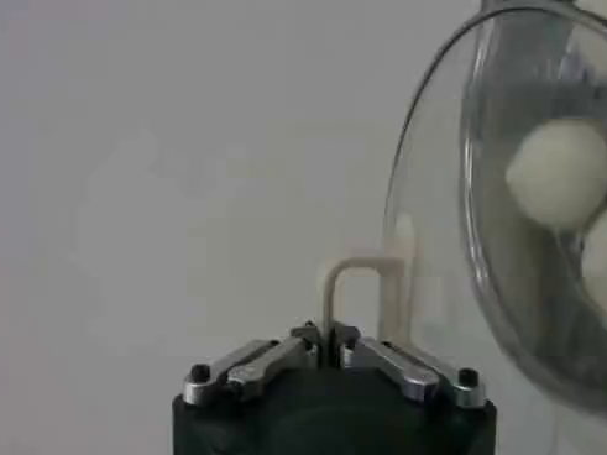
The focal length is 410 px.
Operator: Roughly how far is point (341, 64) from point (411, 58) in the actual scene in mm? Tell me briefly.
Robot: Roughly 81 mm in a straight line.
Operator: Distance of point (50, 51) from the lens in mm? Tell me briefly.
Robot: 480 mm or so.
Operator: How far is point (173, 148) from me, looking through this camera in mm? Tell me briefly.
Robot: 493 mm, roughly.
Operator: So how far away from us is point (411, 58) in this picture in mm? Tell me briefly.
Robot: About 479 mm from the camera.
